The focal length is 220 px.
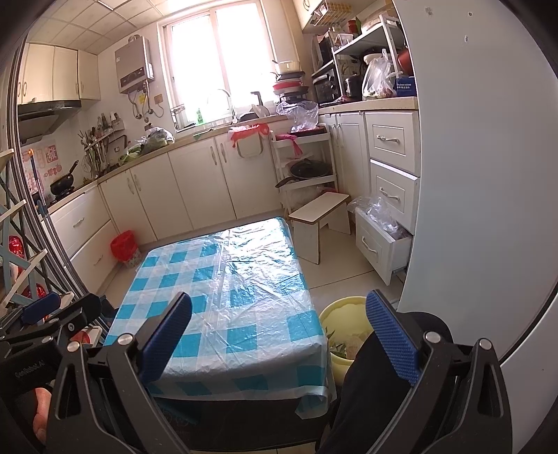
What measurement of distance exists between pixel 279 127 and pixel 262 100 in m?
0.604

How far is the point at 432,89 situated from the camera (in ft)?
0.865

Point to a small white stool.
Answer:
(322, 221)

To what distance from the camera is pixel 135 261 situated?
58.40 inches

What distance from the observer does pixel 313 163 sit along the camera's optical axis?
1.384 meters

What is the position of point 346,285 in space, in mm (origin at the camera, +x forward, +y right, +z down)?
(966, 320, 240)

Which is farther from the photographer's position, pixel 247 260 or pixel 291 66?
pixel 291 66

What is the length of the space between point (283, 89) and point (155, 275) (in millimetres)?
1603

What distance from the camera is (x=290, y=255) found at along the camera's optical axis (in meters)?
0.533

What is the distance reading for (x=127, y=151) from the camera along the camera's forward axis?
129.5 centimetres

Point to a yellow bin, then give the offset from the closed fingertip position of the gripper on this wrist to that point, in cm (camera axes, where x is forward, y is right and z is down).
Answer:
(340, 335), offset (46.1, 18.7, 27.3)

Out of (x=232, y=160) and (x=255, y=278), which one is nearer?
(x=255, y=278)

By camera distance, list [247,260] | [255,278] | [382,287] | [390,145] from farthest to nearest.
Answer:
[382,287]
[390,145]
[247,260]
[255,278]

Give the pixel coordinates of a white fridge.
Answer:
[481, 168]

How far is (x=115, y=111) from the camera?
1433 mm

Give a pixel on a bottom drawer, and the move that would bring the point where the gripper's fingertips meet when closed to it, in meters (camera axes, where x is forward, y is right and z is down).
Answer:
(382, 244), offset (0.639, 0.401, 0.004)

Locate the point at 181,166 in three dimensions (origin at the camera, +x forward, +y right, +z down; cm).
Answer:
(140.6, -71.7, -49.9)

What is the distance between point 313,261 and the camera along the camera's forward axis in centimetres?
115.6

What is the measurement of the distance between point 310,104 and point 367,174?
1.698ft

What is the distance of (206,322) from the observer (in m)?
0.385

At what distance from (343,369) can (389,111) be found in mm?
819
